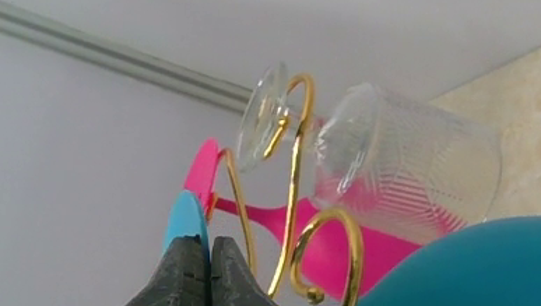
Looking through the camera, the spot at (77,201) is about 0.781 m away.
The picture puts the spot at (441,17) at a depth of 0.636 m.
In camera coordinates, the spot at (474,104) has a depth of 0.716 m.
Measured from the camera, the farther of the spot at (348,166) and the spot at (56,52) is the spot at (56,52).
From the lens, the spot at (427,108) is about 0.300 m away.
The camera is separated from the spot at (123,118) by 0.831 m.
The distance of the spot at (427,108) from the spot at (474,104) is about 0.447 m.
